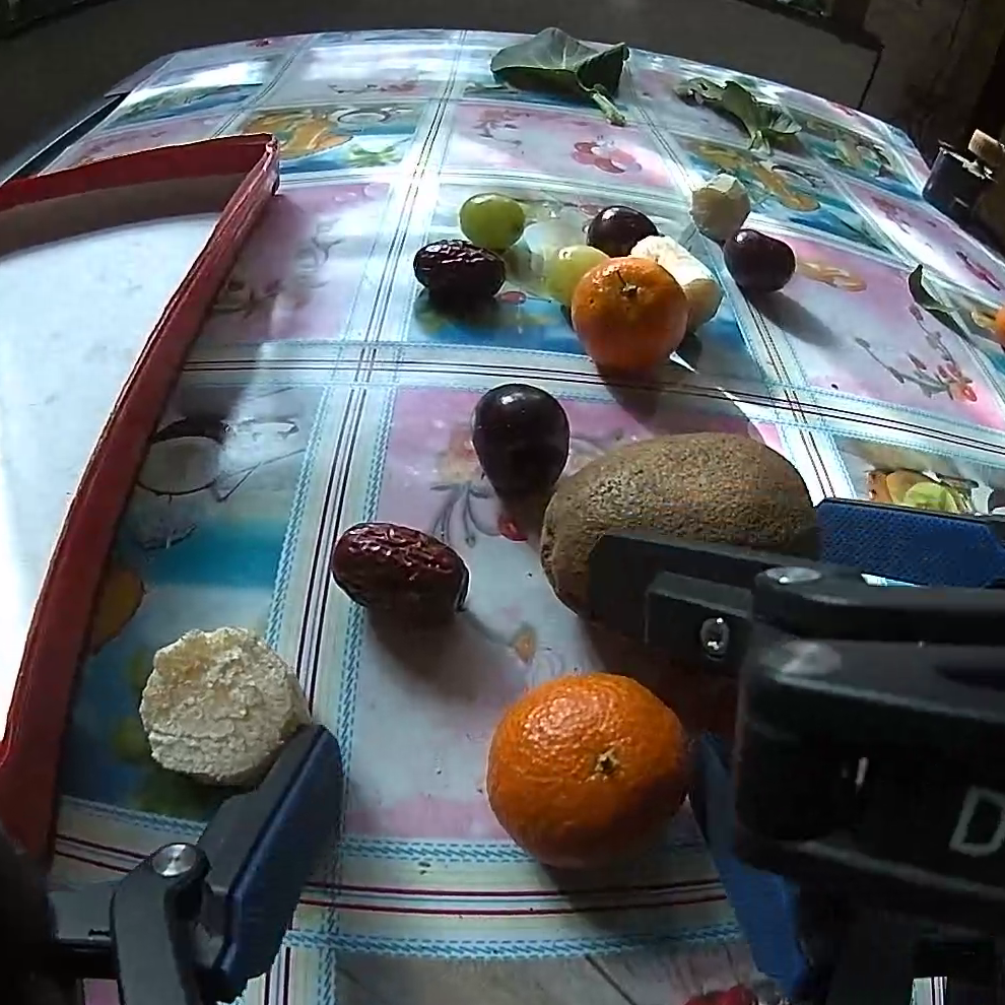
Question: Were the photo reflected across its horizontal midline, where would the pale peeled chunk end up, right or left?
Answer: left

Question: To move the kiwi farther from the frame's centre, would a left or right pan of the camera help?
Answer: left

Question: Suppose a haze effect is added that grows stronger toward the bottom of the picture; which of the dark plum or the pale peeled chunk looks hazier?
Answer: the pale peeled chunk

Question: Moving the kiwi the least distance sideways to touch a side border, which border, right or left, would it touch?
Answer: right

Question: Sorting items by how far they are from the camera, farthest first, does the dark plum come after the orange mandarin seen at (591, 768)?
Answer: no

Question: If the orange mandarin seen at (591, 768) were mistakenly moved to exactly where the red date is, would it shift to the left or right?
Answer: left

